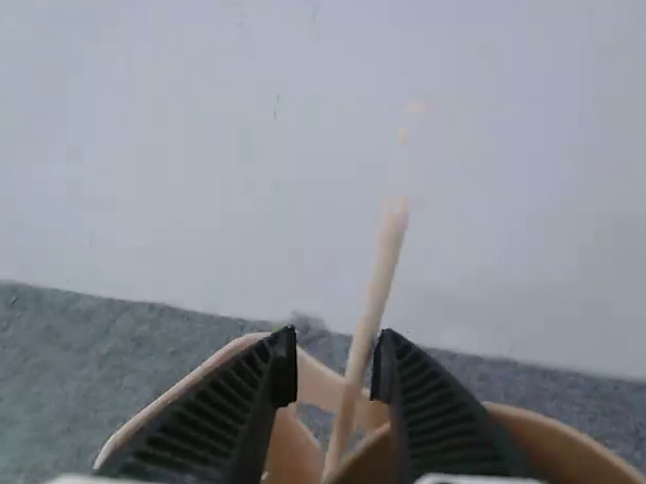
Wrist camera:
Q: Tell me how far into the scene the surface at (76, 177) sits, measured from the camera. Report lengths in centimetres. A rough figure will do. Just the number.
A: 43
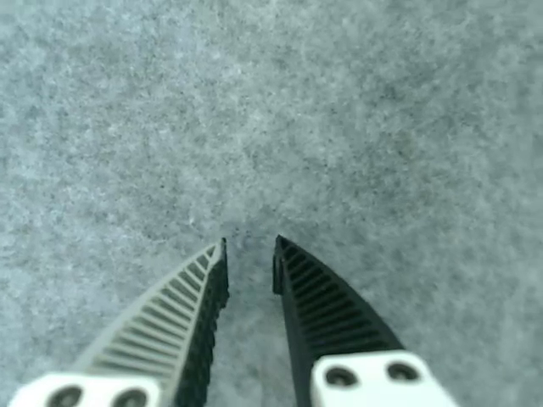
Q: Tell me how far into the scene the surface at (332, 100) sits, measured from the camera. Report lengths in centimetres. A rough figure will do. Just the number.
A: 12
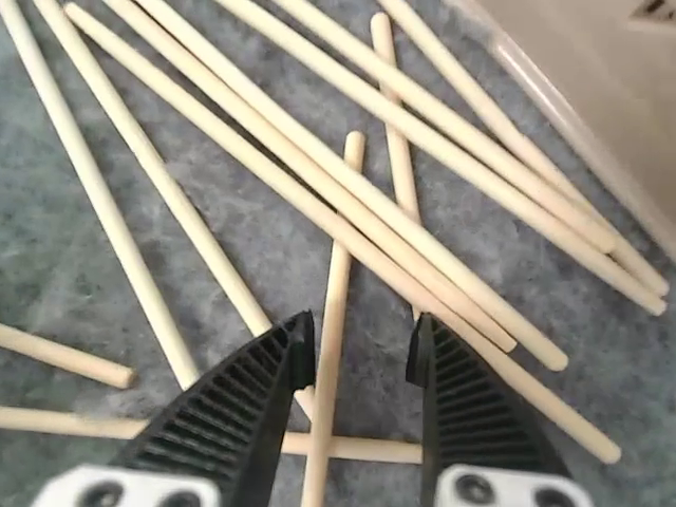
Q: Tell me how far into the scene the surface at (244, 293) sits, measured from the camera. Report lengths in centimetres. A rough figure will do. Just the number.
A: 13
